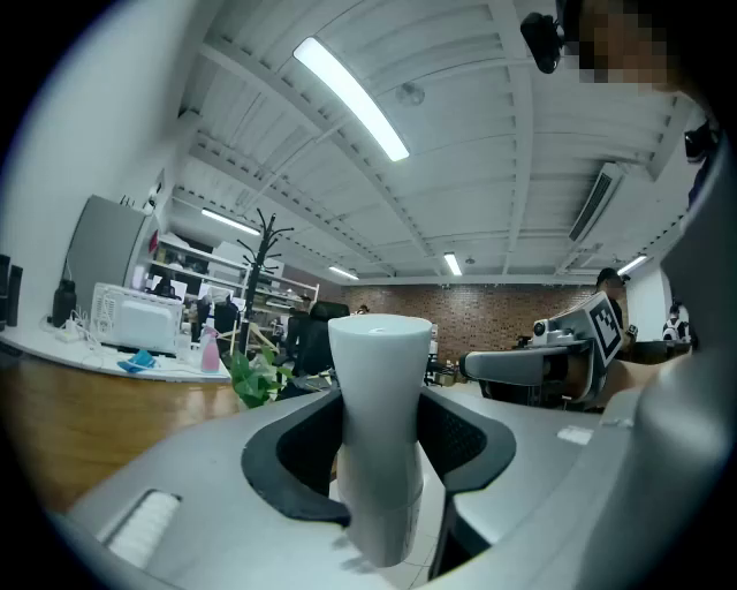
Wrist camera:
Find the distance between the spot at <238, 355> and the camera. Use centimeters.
About 39 centimetres
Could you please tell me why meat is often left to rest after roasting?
Resting lets the juices settle back through the meat, so it stays moist when sliced.
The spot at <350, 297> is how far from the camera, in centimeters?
About 600 centimetres
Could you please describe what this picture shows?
A gripper holds a tall white cup-like object in a workspace with a white ceiling, a brick wall, a cluttered counter and some people in the background.
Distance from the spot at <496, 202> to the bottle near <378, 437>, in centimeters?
About 283 centimetres
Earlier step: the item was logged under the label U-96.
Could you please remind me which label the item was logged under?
U-96
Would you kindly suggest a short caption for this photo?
A gripper grasps a white cup-like object in a busy indoor workspace.
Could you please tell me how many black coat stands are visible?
One
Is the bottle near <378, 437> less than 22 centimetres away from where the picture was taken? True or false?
True
